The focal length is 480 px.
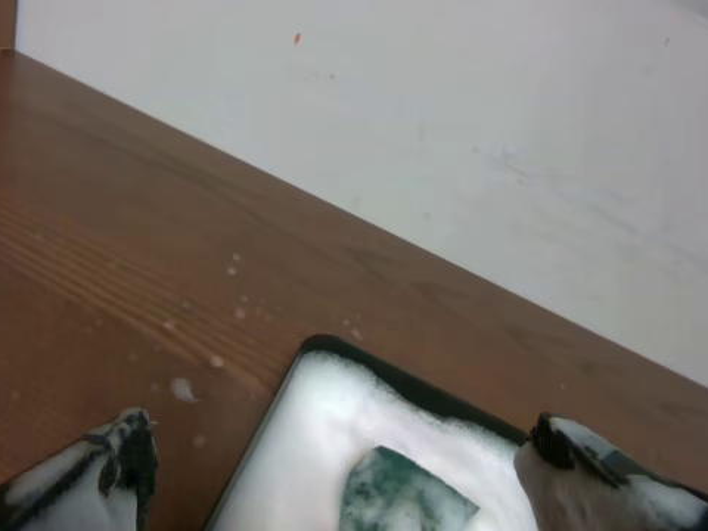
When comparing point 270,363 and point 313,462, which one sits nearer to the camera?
point 313,462

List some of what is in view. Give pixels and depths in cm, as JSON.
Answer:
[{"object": "white wall", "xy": [457, 118], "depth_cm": 55.0}]

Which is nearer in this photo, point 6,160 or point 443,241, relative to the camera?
point 6,160

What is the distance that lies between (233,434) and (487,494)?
0.518 ft

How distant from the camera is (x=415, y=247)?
2.035 ft

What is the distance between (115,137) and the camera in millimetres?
531

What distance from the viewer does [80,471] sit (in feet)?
0.229

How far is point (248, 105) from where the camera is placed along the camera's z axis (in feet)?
1.911

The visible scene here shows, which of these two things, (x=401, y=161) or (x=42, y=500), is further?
(x=401, y=161)

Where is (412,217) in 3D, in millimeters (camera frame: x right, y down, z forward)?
(74, -61, 614)

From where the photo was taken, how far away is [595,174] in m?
0.554

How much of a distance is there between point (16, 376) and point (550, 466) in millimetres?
284

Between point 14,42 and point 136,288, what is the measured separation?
48.0 centimetres

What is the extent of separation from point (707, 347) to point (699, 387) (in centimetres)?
5.3

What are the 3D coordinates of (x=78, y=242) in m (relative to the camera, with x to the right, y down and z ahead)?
(-0.217, -0.018, 0.371)

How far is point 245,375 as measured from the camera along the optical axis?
33.0 cm

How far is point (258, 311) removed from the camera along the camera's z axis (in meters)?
0.391

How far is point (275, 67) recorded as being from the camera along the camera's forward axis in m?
0.557
